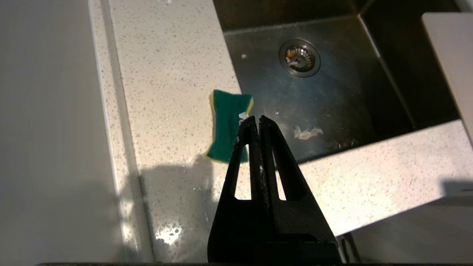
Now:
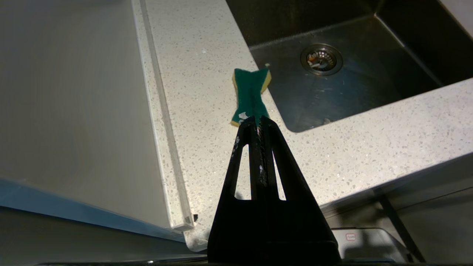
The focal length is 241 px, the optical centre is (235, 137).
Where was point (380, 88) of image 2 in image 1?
[351, 99]
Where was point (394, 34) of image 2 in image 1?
[373, 41]
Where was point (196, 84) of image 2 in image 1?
[166, 99]
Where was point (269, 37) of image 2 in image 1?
[249, 23]
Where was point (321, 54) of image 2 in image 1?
[300, 51]
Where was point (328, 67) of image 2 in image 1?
[305, 67]
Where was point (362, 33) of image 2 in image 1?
[343, 34]
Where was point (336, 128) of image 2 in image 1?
[313, 169]
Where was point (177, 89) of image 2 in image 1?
[142, 104]
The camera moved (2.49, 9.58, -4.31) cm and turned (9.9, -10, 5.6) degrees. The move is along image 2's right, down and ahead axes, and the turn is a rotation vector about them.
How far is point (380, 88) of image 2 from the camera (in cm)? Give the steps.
In image 1: (351, 99)
Lens distortion: small
Without the rotation = (351, 99) rotated by (-9.9, 10, -5.6) degrees = (403, 125)
Parallax in y = 125 - 88 = 37 px
Pixels from centre = 125 - 137 = -12 px
Depth = (focal length * move down - pixels from centre * move ahead) / parallax = (241 * 9.58 - (-12) * (-4.31)) / 37 = (2308.78 - 51.72) / 37 = 2257.06 / 37 = 61.0 cm
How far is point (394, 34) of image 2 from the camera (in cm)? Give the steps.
In image 1: (373, 41)
Lens distortion: small
Without the rotation = (373, 41) rotated by (-9.9, 10, -5.6) degrees = (416, 63)
Parallax in y = 63 - 34 = 29 px
Pixels from centre = 63 - 137 = -74 px
Depth = (focal length * move down - pixels from centre * move ahead) / parallax = (241 * 9.58 - (-74) * (-4.31)) / 29 = (2308.78 - 318.94) / 29 = 1989.84 / 29 = 68.6 cm
